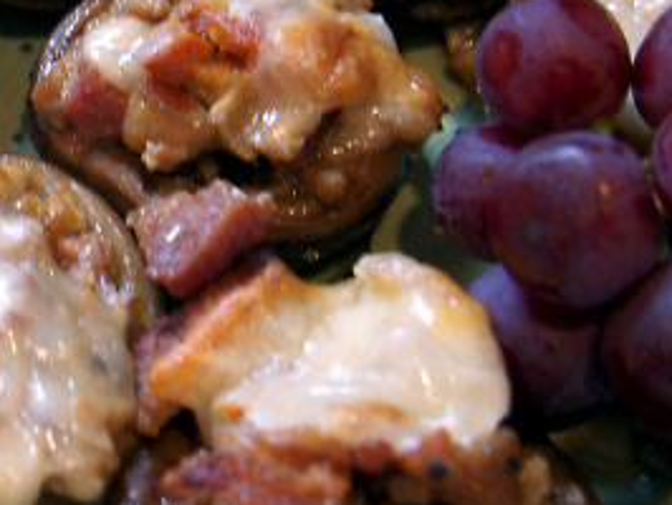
In camera coordinates, the bacon piece at 200,233 has a depth of 21.6 centimetres.
Seen from the camera, the point at 392,326 lies at a depth of 20.5 centimetres.
The distance from the camera to the point at 1,56 is 27.4 centimetres.
Out of the point at 94,107 and the point at 453,430, the one further from the camera is the point at 94,107.
